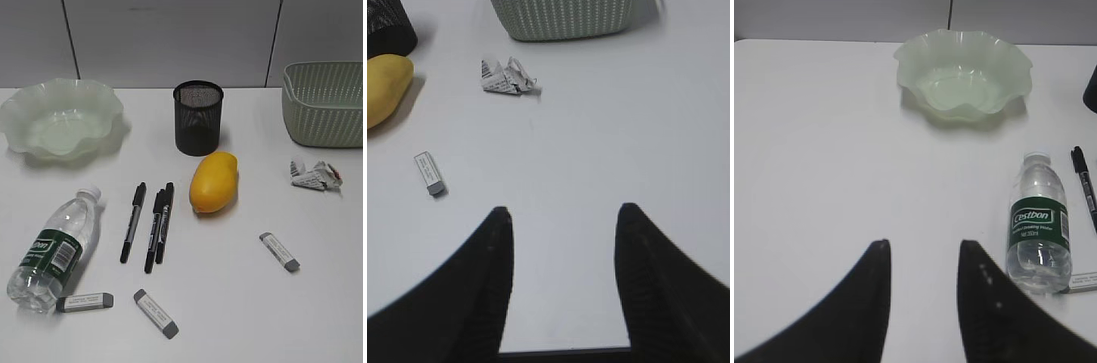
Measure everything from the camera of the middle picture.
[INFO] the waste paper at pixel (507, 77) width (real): 42 mm.
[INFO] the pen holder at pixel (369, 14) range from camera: 470 mm.
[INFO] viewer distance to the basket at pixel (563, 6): 465 mm.
